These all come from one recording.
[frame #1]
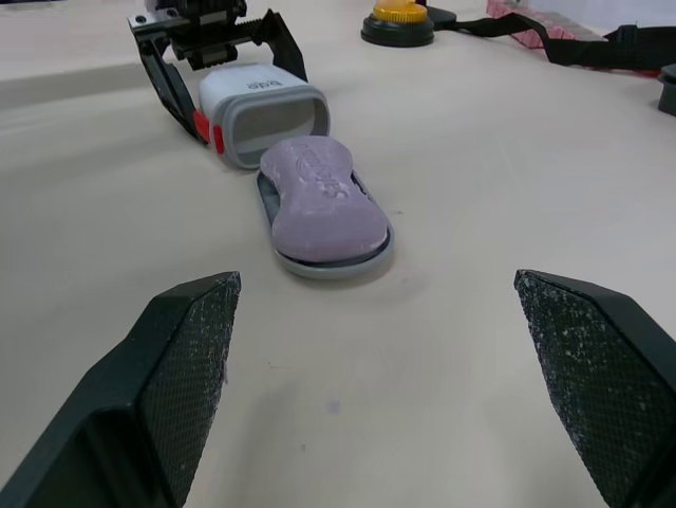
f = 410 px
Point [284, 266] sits 187 mm from the camera.
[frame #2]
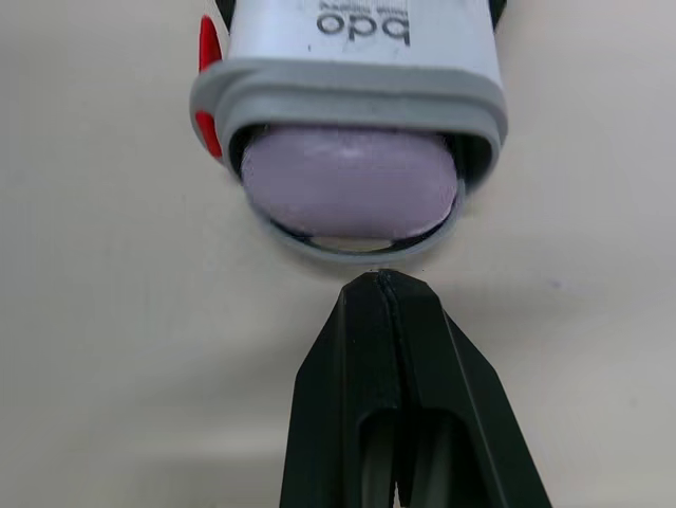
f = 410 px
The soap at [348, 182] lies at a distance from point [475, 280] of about 43 mm.
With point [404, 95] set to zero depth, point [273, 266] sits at 26 mm.
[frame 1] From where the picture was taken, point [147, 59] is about 258 mm away.
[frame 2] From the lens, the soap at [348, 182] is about 85 mm away.
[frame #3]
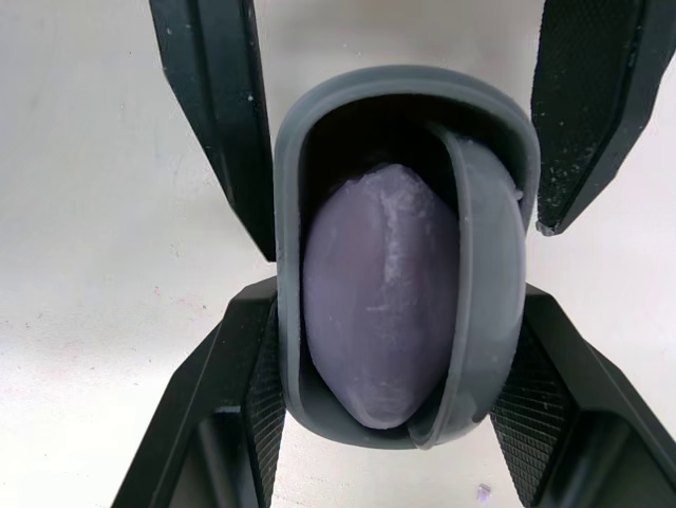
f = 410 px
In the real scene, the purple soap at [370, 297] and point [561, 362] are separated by 30 mm, point to point.
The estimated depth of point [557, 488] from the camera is 61 mm.
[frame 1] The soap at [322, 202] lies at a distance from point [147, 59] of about 174 mm.
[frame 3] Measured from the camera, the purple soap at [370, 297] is 57 mm away.
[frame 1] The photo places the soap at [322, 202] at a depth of 177 mm.
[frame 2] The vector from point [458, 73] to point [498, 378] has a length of 61 mm.
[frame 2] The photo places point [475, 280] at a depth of 104 mm.
